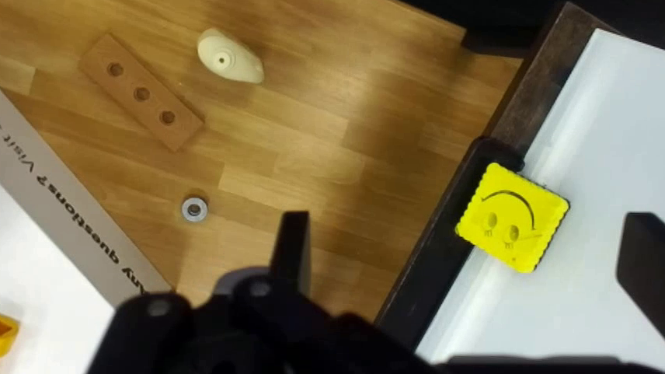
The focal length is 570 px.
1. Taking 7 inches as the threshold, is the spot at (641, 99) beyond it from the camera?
Yes
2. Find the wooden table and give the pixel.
(330, 138)
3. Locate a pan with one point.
Not in the image
